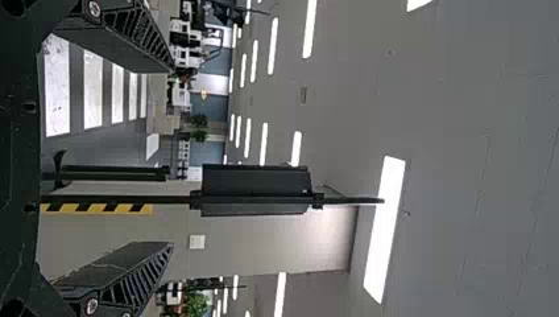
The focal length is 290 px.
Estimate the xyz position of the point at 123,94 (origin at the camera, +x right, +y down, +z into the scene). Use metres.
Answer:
(-2.293, -0.915, 4.147)

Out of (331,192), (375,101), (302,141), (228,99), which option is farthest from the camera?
(228,99)

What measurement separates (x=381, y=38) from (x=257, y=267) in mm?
2387

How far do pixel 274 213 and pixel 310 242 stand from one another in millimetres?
980

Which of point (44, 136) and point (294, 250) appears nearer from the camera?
point (44, 136)

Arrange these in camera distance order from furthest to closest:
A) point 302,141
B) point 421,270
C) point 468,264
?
1. point 302,141
2. point 421,270
3. point 468,264

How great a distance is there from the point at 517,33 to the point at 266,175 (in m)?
1.577

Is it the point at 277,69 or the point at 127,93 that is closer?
the point at 127,93

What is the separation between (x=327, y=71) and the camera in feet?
11.909

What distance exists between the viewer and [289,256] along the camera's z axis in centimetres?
268.1

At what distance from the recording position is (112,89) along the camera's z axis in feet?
11.909

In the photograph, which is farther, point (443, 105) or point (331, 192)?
point (331, 192)

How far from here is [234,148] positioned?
10.204 meters

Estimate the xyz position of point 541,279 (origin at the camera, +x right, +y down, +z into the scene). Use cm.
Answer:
(122.6, 57.5, 133.2)

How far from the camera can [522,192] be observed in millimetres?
1424

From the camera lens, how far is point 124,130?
4285mm

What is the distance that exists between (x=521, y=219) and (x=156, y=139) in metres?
7.525

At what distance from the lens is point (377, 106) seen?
8.574 feet

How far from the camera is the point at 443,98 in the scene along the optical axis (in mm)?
1917

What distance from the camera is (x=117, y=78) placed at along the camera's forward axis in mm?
3823

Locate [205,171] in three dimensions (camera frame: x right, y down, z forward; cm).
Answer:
(-45.5, 8.5, 172.9)

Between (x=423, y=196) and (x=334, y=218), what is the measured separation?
0.935 m

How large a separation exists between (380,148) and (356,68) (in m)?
0.968
